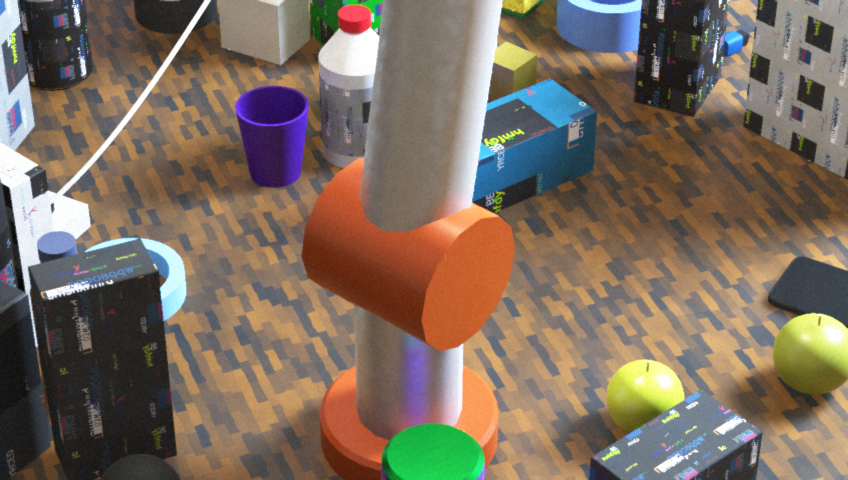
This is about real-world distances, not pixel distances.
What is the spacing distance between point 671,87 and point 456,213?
588 millimetres

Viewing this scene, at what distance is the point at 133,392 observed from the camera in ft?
5.023

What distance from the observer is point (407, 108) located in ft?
4.560

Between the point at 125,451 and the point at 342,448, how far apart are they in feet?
0.562

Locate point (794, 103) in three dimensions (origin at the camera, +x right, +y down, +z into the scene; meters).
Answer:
(0.352, -0.130, 1.898)

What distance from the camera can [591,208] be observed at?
185.4cm

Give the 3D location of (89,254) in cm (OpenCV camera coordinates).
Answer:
(-25.0, 1.1, 149.0)

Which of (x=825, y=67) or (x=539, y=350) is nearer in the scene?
(x=539, y=350)

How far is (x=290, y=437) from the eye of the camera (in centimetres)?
160.5

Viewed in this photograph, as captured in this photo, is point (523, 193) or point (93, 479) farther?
point (523, 193)

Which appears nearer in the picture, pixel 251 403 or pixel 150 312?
pixel 150 312

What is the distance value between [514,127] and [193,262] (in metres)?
0.319

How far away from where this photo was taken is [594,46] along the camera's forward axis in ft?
6.792

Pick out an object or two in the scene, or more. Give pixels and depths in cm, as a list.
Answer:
- cup (273,133): 183.2 cm
- bottle (347,86): 184.8 cm

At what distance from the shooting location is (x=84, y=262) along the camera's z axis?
1.482m

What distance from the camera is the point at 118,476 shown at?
1.478m

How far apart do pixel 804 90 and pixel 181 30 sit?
0.656 metres

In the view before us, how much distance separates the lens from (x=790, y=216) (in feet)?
6.053
